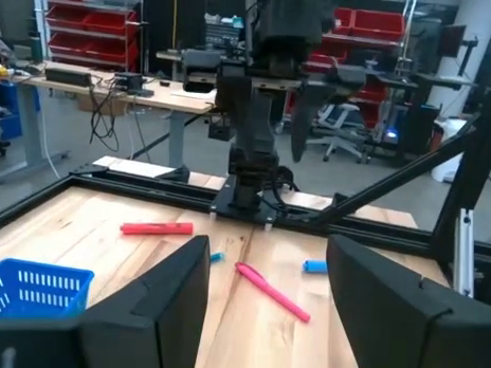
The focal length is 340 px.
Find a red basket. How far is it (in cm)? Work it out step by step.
Pixel: (64, 16)
Opposite edges: (47, 14), (84, 19)
Apparent size = √((84 - 47)² + (19 - 14)²) = 37 px
Real size ≈ 46.9 cm
Depth = focal length · real size / apparent size = 340 · 46.9 / 37 = 431.0 cm
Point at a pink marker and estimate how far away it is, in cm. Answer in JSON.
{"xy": [244, 269], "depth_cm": 51.7}
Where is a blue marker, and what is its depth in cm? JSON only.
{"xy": [313, 265], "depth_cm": 53.6}
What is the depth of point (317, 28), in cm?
29.7
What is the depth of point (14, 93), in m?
3.073
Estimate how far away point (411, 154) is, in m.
3.677
